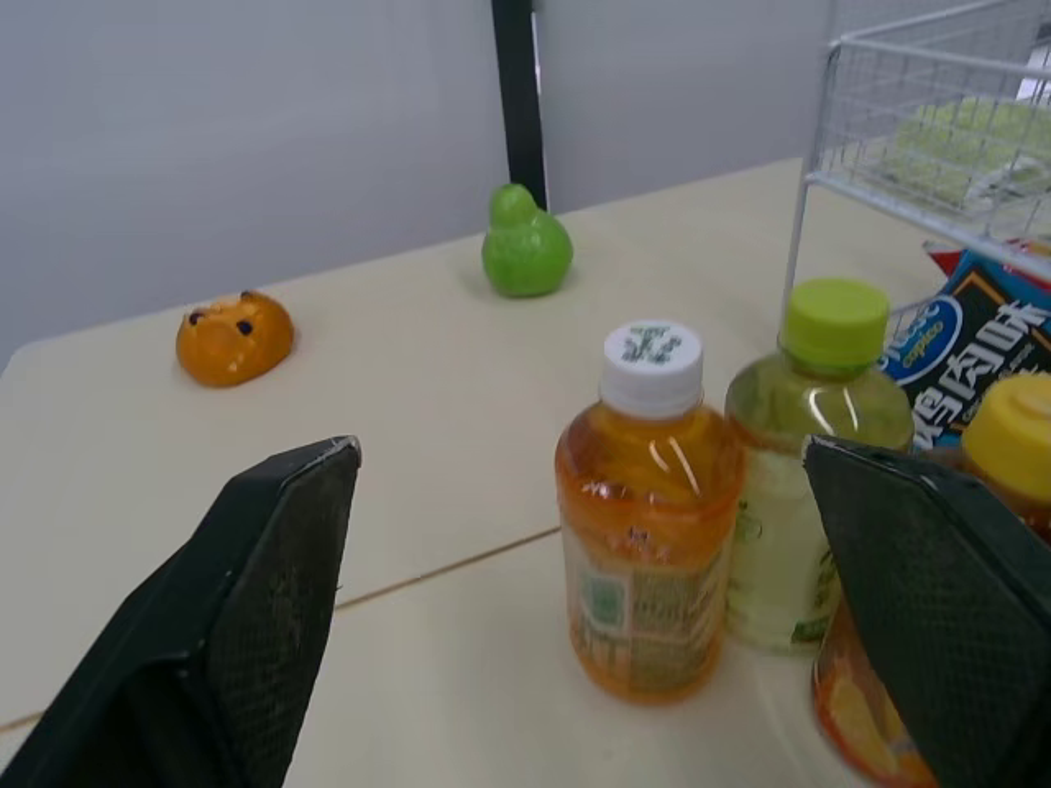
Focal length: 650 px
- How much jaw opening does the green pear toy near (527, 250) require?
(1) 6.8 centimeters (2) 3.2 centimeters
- (1)
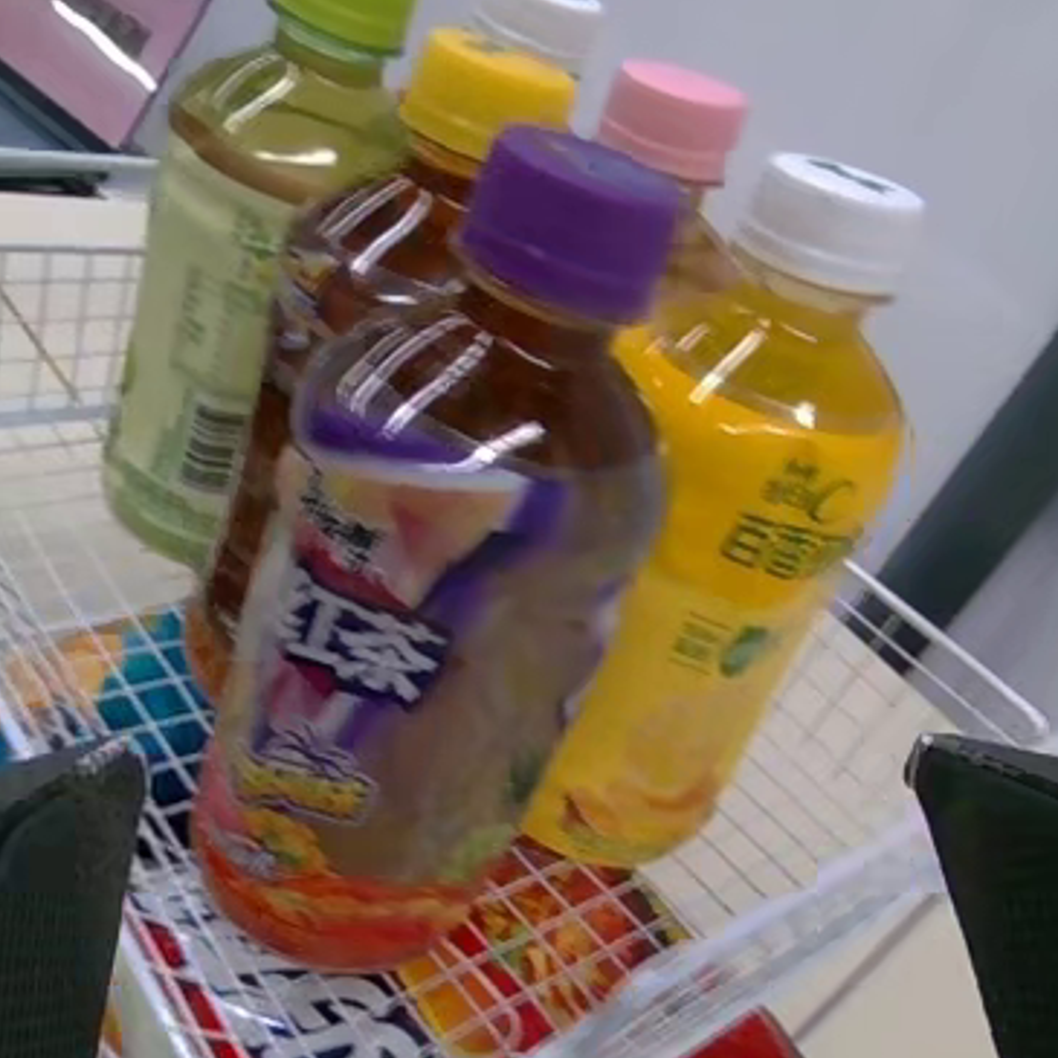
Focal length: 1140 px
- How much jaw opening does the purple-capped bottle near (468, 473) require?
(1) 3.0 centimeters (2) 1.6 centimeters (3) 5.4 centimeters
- (3)
